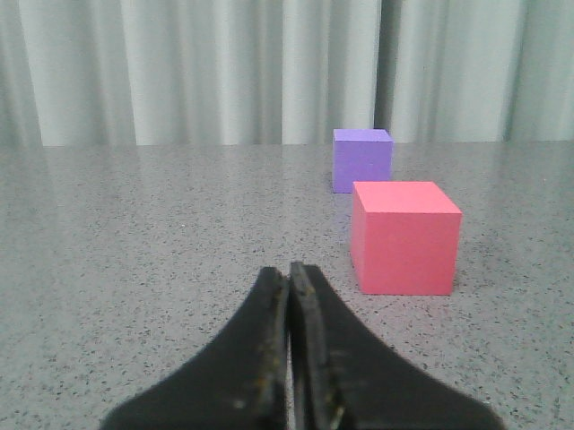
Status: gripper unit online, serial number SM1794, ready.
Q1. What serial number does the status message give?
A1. SM1794

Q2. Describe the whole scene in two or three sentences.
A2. Two plain blocks, one pinkish red and one purple, sit on a grey speckled surface, with the purple one farther back. Behind them is a pale, pleated backdrop that looks like a curtain. A dark, blurry gripper reaches in from the bottom edge.

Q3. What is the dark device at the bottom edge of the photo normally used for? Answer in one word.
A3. Gripping

Q4. Looking at this photo, what's the depth of the surface at (x=285, y=94) (cm)? No need to be exact. Don't use digits.
A4. sixty-eight centimetres

Q5. Depth to the red cube at (x=404, y=237), please. Measure in cm. No need to be exact. Don't use digits.
A5. twenty-eight centimetres

Q6. How long would a straight line from the red cube at (x=404, y=237) to the surface at (x=168, y=220) be (cm)? No need to be exact. Don't use digits.
A6. twenty-three centimetres

